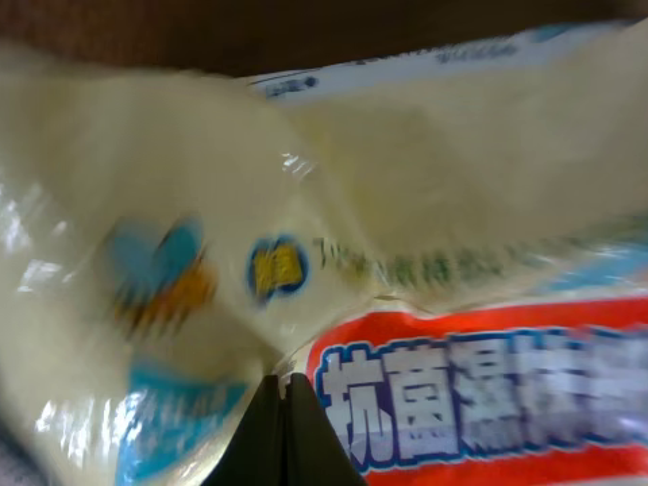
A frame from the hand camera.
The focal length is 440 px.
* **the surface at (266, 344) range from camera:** 0.109 m
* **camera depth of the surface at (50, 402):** 0.111 m
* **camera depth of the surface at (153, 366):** 0.110 m
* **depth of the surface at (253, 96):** 0.099 m
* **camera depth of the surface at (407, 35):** 0.110 m
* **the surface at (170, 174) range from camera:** 0.099 m
